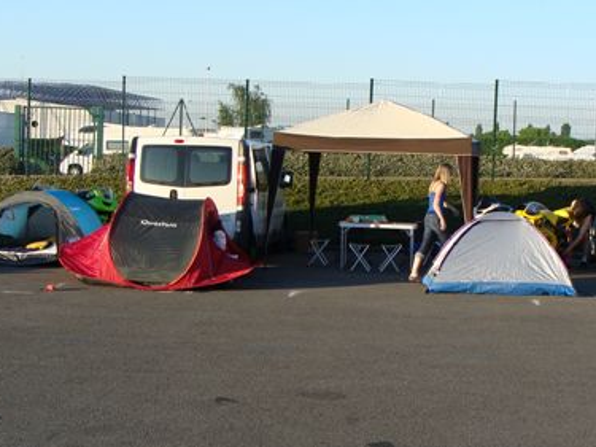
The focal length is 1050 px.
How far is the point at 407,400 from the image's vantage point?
7995 mm

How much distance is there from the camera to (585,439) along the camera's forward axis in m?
6.97

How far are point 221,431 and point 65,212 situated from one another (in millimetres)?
9699

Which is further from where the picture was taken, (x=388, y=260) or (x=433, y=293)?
(x=388, y=260)

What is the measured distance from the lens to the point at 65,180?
24202mm

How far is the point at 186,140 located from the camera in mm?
16572

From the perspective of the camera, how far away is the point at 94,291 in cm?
1374

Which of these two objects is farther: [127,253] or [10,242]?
[10,242]

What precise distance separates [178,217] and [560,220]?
7.46 meters

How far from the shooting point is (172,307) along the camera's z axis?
12.5 metres

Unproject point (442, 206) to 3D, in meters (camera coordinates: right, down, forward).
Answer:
(2.13, -0.26, 15.42)

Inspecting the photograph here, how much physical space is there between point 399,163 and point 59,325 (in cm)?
1615

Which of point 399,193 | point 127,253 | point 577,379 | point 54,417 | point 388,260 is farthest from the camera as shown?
point 399,193

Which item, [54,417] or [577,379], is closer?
[54,417]

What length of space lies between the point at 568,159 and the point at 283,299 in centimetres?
1611

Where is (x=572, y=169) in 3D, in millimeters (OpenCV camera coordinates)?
(6803, -1339, 25780)

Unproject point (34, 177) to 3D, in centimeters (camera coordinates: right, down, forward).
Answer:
(-608, -106, 2458)

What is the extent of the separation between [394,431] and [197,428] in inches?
52.7

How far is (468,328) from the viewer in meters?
11.3

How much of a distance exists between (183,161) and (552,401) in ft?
31.8

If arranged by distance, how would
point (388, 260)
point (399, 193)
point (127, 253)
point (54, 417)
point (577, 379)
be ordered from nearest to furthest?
point (54, 417), point (577, 379), point (127, 253), point (388, 260), point (399, 193)

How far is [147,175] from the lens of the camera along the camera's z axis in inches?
659

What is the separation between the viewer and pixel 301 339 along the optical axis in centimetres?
1047
